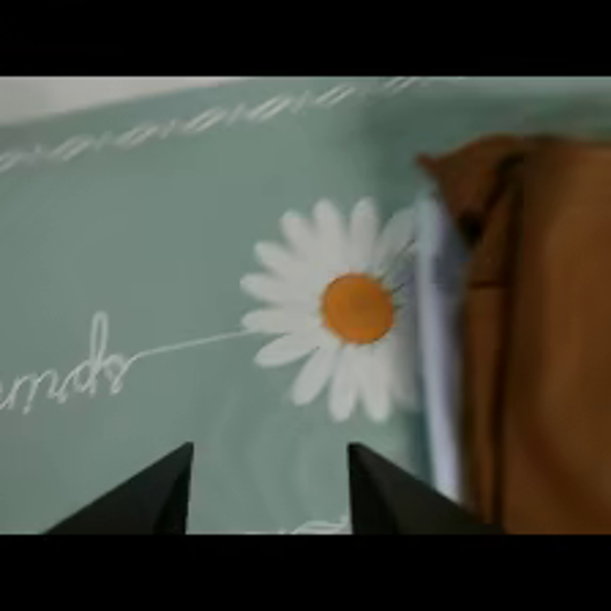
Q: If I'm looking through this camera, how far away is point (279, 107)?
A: 340 millimetres
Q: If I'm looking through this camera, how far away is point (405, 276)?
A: 345 millimetres
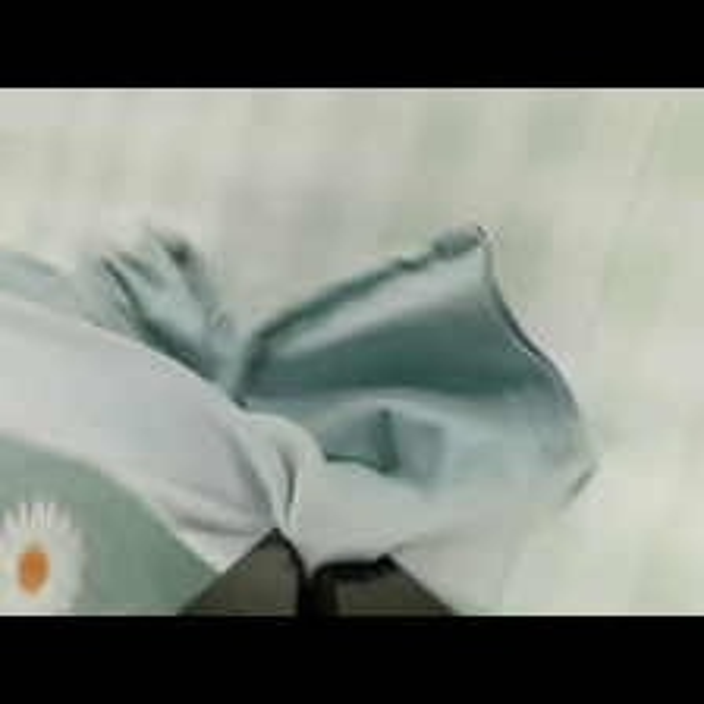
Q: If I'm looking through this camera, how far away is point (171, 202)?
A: 652 millimetres
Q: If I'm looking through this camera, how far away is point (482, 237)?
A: 520 millimetres
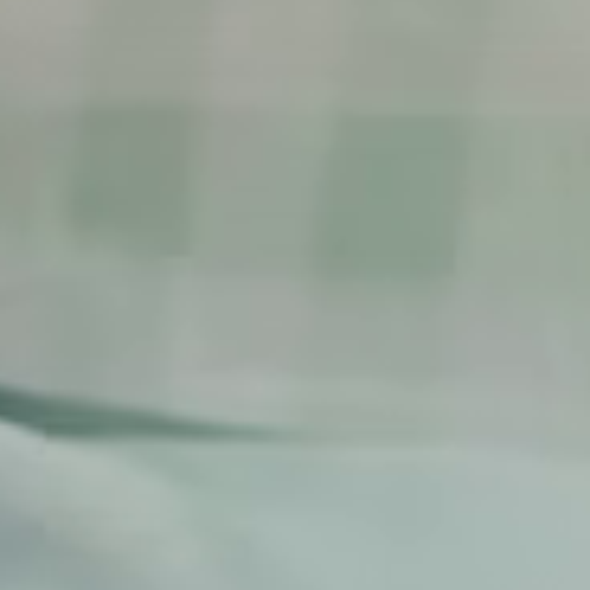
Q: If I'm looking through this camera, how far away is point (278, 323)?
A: 392 millimetres
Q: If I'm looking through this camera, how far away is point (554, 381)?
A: 355 millimetres
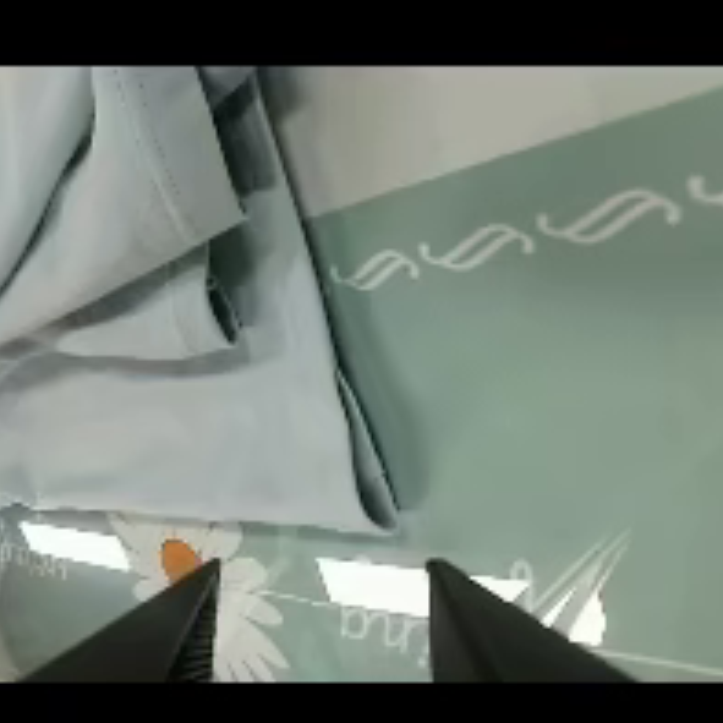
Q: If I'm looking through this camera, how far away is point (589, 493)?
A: 225 millimetres
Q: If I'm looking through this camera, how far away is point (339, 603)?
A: 316 millimetres
